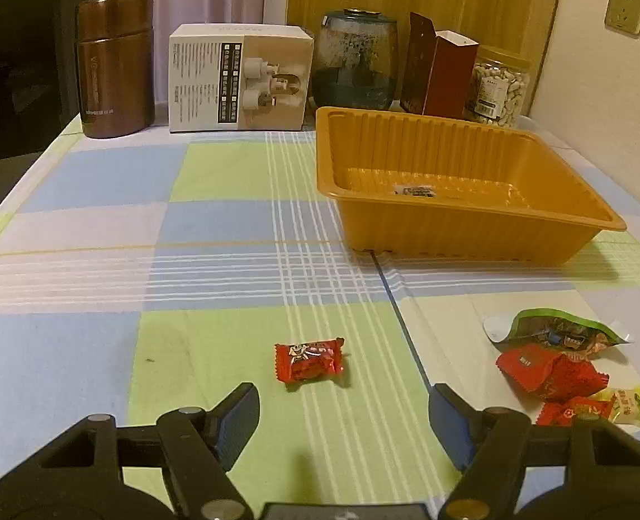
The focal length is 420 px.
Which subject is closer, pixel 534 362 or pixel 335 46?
pixel 534 362

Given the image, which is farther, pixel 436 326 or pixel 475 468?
pixel 436 326

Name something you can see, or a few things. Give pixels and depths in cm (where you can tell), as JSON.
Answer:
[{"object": "white box", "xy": [239, 79], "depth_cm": 48.7}, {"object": "lone red candy", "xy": [309, 362], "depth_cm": 22.7}, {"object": "brown flask", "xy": [114, 66], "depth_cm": 45.0}, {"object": "glass jar", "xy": [354, 62]}, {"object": "dark red carton", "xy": [441, 72], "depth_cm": 54.7}]

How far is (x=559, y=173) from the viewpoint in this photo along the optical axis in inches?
15.21

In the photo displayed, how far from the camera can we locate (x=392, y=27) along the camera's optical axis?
0.522 m

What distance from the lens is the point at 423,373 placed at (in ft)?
0.804

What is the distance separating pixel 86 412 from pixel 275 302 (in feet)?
0.475

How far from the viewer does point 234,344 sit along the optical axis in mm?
250

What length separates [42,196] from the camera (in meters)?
0.376

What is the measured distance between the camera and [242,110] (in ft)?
1.684

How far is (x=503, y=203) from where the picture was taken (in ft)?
1.413

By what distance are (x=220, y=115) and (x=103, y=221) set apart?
9.20 inches

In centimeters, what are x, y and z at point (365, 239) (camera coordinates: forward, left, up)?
(32.3, -3.5, 1.6)

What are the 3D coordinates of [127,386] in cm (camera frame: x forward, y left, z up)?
(21.5, 11.2, -7.0)

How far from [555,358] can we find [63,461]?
0.236 metres

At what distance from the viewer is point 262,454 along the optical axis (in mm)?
193

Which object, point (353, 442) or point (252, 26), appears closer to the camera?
point (353, 442)

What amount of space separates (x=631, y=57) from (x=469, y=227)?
507 millimetres
